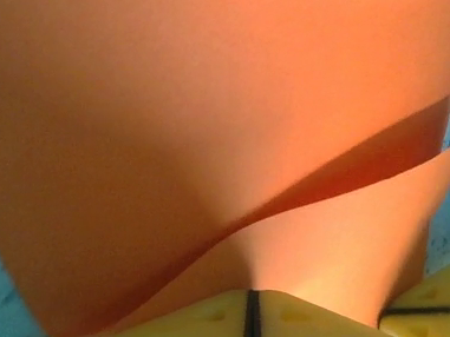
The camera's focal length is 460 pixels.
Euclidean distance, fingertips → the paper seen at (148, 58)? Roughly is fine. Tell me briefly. Right now, the paper seen at (148, 58) is 6 centimetres from the gripper tips.
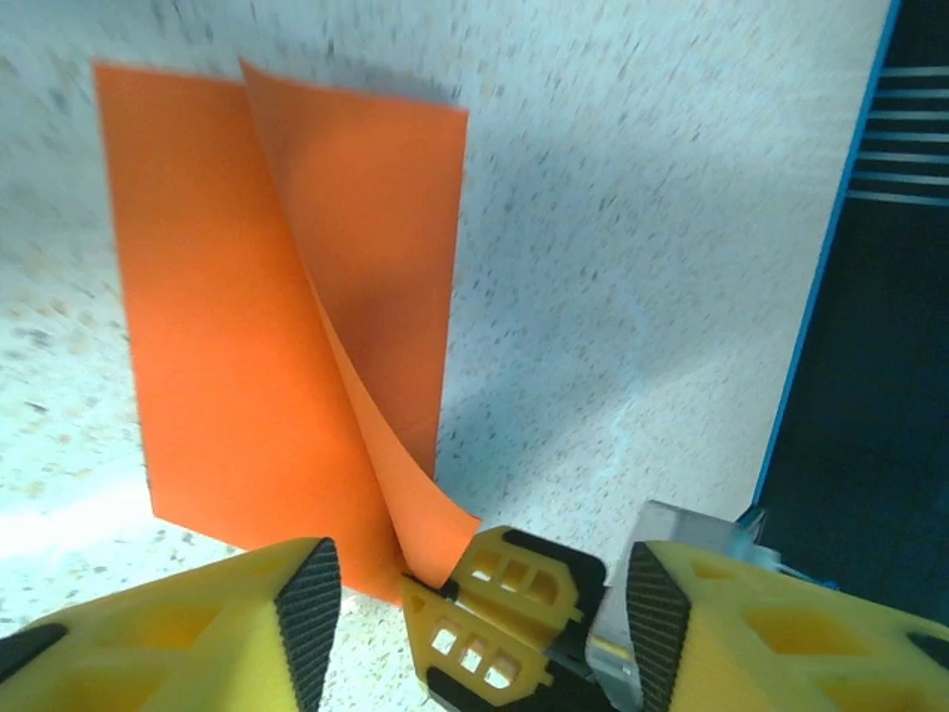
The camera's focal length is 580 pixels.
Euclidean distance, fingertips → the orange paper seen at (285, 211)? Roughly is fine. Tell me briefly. Right now, the orange paper seen at (285, 211) is 10 centimetres from the gripper tips.
